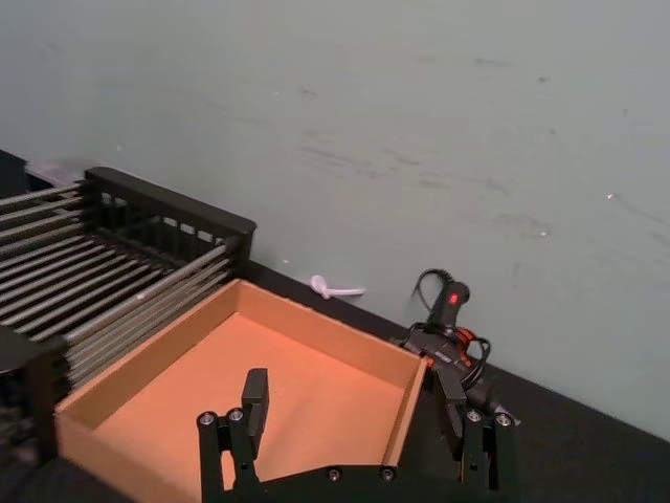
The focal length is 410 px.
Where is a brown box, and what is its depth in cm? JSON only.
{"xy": [345, 387], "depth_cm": 37.2}
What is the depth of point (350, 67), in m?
0.418
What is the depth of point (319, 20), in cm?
41.4
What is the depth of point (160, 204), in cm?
43.3
